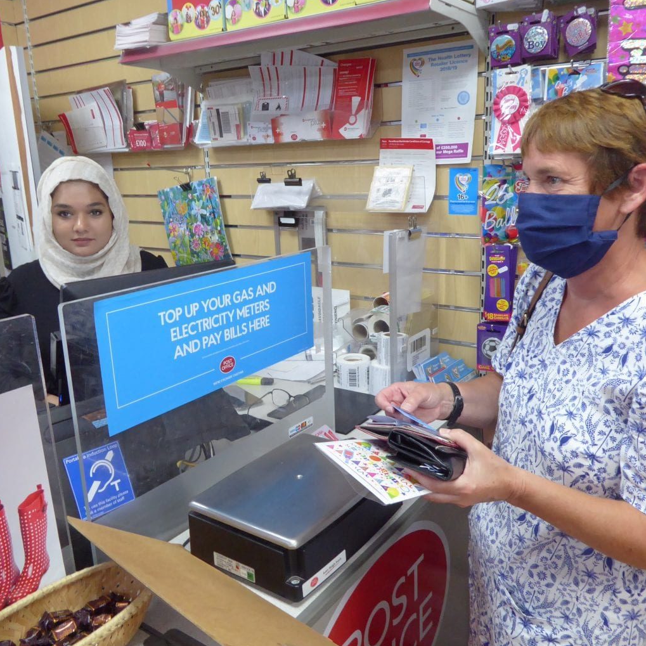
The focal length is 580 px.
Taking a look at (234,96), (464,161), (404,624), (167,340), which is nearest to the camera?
(167,340)

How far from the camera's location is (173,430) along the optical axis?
1.36m

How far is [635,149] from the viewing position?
1074mm

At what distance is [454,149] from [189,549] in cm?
166

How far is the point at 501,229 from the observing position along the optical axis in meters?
2.08

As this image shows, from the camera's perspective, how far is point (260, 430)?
1593 mm

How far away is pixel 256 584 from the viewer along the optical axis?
118cm

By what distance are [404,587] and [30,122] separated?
2.90m

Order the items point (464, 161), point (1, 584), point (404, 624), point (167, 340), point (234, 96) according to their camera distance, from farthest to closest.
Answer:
point (234, 96)
point (464, 161)
point (404, 624)
point (167, 340)
point (1, 584)

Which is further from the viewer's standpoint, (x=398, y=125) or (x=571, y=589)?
(x=398, y=125)

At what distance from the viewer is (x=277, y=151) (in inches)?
108

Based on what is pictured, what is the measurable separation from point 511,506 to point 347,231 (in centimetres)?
153

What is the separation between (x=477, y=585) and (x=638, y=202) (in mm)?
937

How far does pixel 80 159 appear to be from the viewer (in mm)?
2302

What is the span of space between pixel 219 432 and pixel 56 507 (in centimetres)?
49

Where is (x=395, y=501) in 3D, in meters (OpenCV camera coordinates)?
(0.12, 0.30, 0.98)

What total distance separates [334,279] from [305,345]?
911 millimetres

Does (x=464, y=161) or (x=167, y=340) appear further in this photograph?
(x=464, y=161)

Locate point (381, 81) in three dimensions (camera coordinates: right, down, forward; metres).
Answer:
(0.24, -0.97, 2.35)

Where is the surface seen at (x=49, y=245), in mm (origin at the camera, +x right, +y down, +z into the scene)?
(-1092, -308, 2329)

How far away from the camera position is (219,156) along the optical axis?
299 cm

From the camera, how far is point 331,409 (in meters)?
1.85
